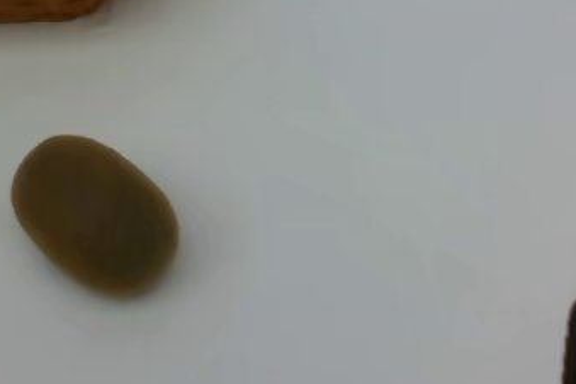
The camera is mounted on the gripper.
### can u tell if the brown fruit at (87, 204) is left or right of gripper
left

### How far past the fingertips, in the pointing direction, is the brown fruit at (87, 204)?
approximately 28.0 centimeters

